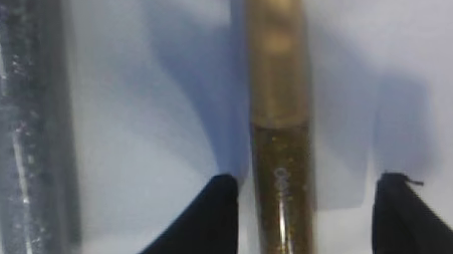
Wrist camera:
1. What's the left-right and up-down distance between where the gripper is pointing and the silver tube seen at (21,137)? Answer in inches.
Left: 2.4 inches, up: 0.9 inches.
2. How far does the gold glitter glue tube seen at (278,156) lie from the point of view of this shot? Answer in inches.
Roughly 4.3 inches.
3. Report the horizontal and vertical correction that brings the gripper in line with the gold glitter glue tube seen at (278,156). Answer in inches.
Left: 0.2 inches, up: 0.7 inches.
